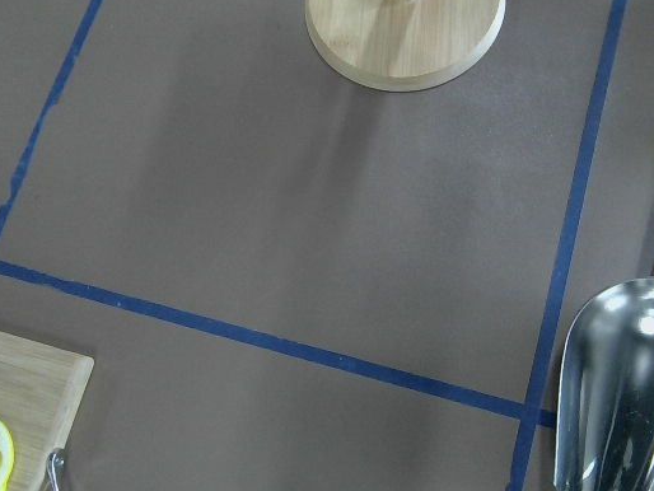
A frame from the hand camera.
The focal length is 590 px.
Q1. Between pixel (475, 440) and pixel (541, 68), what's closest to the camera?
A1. pixel (475, 440)

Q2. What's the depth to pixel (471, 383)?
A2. 14.7 in

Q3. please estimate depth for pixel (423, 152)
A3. 16.6 in

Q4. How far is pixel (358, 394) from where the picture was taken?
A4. 15.0 in

